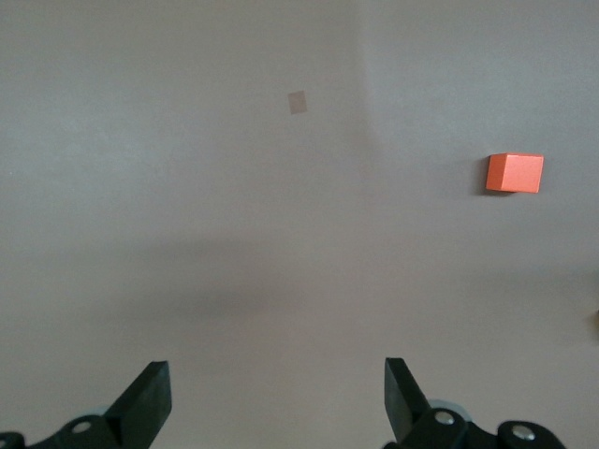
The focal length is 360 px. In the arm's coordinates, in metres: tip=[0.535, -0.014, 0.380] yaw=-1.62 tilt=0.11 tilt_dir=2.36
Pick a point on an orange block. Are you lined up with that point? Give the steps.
Orange block: pixel (515, 172)
Going straight down, the gripper lands at: (314, 227)
Gap right in the picture ≈ 0.266 m
Gap up in the picture ≈ 0.077 m
Picture right, in the arm's axes = (cos(yaw), sin(yaw)) = (cos(-1.62), sin(-1.62)) = (-0.049, -0.999)
Picture up, in the arm's axes = (-sin(yaw), cos(yaw)) = (0.999, -0.049)
Move = gap right × picture right + gap up × picture up = 0.266 × (-0.049, -0.999) + 0.077 × (0.999, -0.049) = (0.064, -0.270) m
Goal = tip + move = (0.535, -0.014) + (0.064, -0.270) = (0.599, -0.284) m
Distance to move = √(0.064² + (-0.270)²) = 0.277 m
Lined up (within 0.02 m)? 0.277 ≥ 0.02, so no
